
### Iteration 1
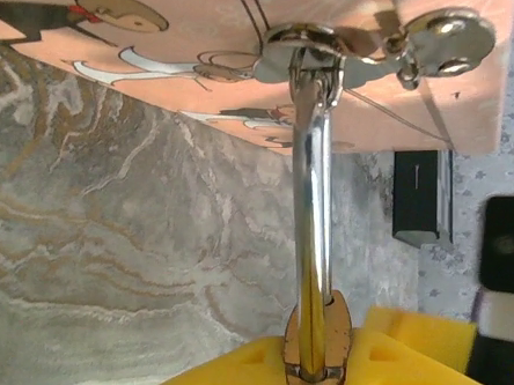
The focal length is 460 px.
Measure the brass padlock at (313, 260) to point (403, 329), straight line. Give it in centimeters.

5.6cm.

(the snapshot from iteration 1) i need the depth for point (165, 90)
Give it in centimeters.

11.0cm.


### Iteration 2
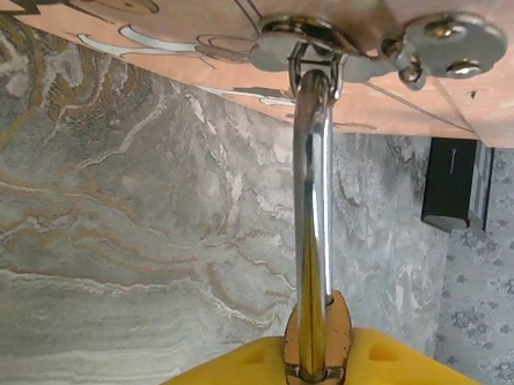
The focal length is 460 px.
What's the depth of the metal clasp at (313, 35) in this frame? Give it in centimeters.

6.5cm.

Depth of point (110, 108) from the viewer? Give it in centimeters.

10.8cm.

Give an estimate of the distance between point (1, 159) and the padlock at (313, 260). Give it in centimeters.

6.1cm.

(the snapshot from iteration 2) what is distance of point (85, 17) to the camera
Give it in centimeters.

8.1cm.

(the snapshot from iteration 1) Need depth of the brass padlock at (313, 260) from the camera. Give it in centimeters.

7.7cm.

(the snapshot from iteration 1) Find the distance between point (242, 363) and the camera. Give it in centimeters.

7.8cm.

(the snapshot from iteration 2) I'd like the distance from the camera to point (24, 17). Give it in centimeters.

8.6cm.

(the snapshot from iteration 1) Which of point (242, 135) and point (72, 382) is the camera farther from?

Point (242, 135).

